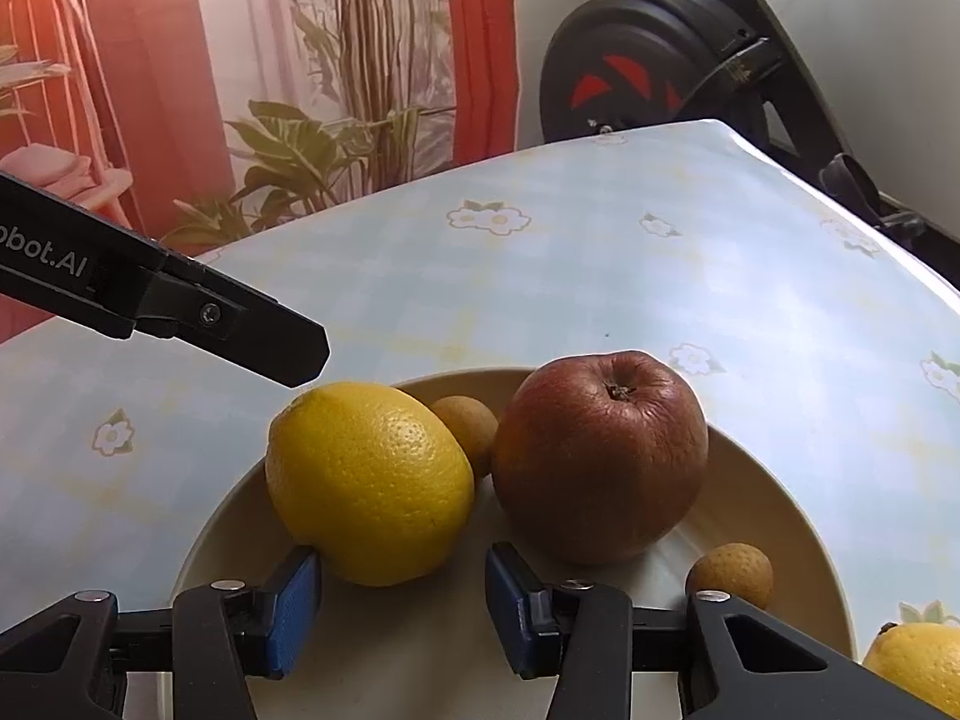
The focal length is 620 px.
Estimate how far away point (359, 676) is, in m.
0.170
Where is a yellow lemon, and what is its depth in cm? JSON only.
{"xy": [369, 481], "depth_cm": 15.7}
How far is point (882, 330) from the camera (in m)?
0.266
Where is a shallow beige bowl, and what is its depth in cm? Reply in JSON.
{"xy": [411, 653], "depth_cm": 17.5}
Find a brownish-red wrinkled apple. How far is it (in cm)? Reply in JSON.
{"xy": [600, 451], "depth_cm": 15.7}
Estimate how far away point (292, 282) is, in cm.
31.3
